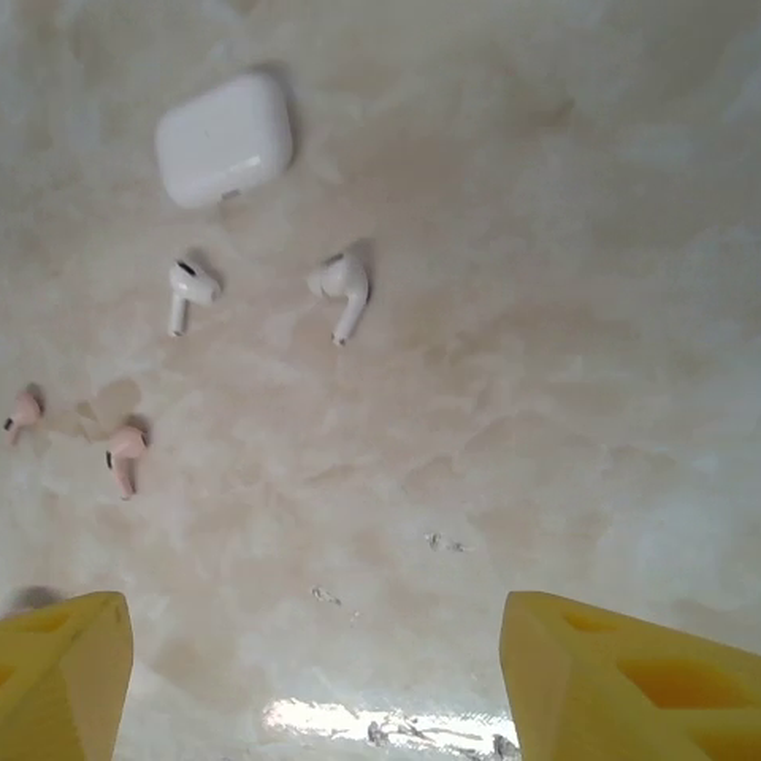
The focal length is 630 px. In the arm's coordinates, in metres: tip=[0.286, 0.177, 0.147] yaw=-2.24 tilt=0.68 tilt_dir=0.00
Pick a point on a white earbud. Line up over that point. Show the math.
White earbud: pixel (341, 278)
Going straight down, the gripper lands at: (489, 511)
Offset right in the picture ≈ -0.048 m
Offset up in the picture ≈ 0.083 m
Picture right, in the arm's axes = (cos(yaw), sin(yaw)) = (cos(-2.24), sin(-2.24)) = (-0.620, -0.784)
Picture up, in the arm's axes = (-sin(yaw), cos(yaw)) = (0.784, -0.620)
Move = offset right × picture right + offset up × picture up = -0.048 × (-0.620, -0.784) + 0.083 × (0.784, -0.620) = (0.095, -0.014) m
New position = tip + move = (0.286, 0.177) + (0.095, -0.014) = (0.381, 0.163) m
Distance to move = √(0.095² + (-0.014)²) = 0.096 m
Already lined up (within 0.02 m)? 0.096 ≥ 0.02, so no
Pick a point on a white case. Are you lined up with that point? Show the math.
White case: pixel (222, 143)
Going straight down, the gripper lands at: (489, 511)
Offset right in the picture ≈ -0.095 m
Offset up in the picture ≈ 0.140 m
Picture right, in the arm's axes = (cos(yaw), sin(yaw)) = (cos(-2.24), sin(-2.24)) = (-0.620, -0.784)
Picture up, in the arm's axes = (-sin(yaw), cos(yaw)) = (0.784, -0.620)
Move = offset right × picture right + offset up × picture up = -0.095 × (-0.620, -0.784) + 0.140 × (0.784, -0.620) = (0.169, -0.012) m
New position = tip + move = (0.286, 0.177) + (0.169, -0.012) = (0.455, 0.165) m
Distance to move = √(0.169² + (-0.012)²) = 0.169 m
Lined up (within 0.02 m)? 0.169 ≥ 0.02, so no
